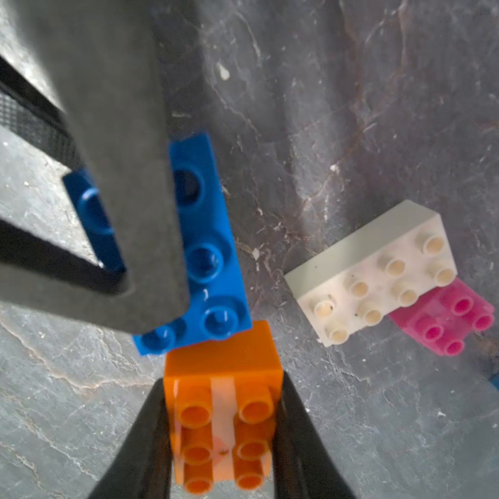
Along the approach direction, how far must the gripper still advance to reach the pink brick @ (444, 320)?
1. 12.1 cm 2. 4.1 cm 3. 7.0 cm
2
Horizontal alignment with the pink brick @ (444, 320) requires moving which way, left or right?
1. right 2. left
1
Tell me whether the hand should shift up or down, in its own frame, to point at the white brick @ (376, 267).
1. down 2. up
2
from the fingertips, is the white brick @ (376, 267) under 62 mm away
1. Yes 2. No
2
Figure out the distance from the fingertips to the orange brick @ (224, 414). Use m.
0.010 m.
